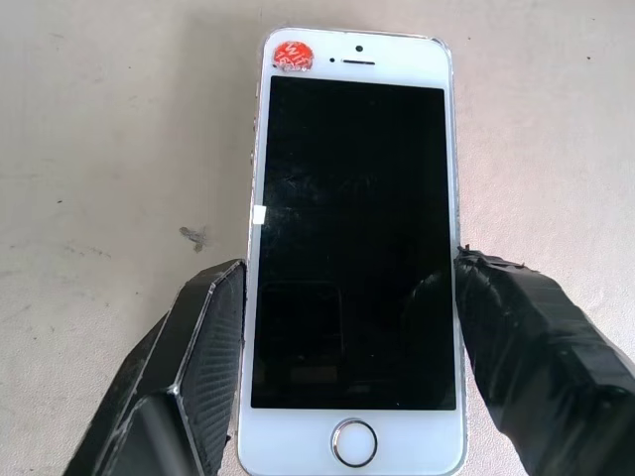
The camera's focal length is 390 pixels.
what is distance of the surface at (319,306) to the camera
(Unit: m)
Its depth is about 0.096 m.
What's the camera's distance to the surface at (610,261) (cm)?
12.0 cm, roughly.
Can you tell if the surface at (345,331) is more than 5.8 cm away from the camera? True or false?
true
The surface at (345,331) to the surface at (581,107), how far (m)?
About 0.112 m, straight-line.
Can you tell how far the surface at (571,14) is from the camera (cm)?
13.7 cm, roughly.
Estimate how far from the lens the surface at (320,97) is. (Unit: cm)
Depth: 10.9 cm.
